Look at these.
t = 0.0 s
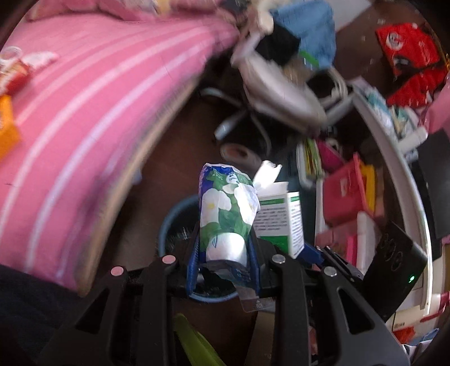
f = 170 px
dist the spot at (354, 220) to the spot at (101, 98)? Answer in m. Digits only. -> 0.699
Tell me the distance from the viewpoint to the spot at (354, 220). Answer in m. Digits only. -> 0.426
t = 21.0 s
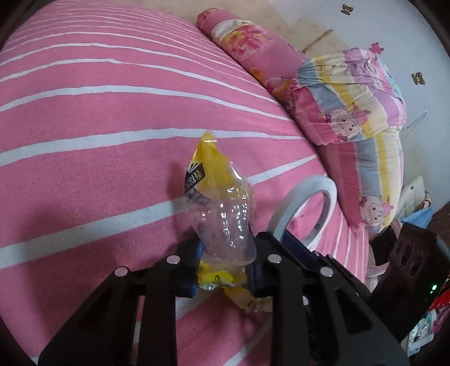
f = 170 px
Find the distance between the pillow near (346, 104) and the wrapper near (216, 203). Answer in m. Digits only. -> 0.448
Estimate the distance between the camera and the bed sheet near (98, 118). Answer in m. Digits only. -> 0.108
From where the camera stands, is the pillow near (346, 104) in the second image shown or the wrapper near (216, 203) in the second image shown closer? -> wrapper
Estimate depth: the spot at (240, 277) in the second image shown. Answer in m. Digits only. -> 0.092
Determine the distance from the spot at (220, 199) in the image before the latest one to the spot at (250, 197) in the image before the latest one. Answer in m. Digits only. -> 0.023
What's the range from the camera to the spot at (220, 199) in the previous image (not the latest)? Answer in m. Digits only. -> 0.109
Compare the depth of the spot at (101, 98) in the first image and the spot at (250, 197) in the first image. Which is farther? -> spot at (101, 98) in the first image
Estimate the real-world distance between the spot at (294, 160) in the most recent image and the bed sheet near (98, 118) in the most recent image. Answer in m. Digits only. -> 0.328
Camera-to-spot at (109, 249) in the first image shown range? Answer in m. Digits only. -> 0.490
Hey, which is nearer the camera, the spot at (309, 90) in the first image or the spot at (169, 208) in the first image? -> spot at (169, 208) in the first image
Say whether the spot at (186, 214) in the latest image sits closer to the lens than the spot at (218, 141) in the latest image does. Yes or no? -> Yes
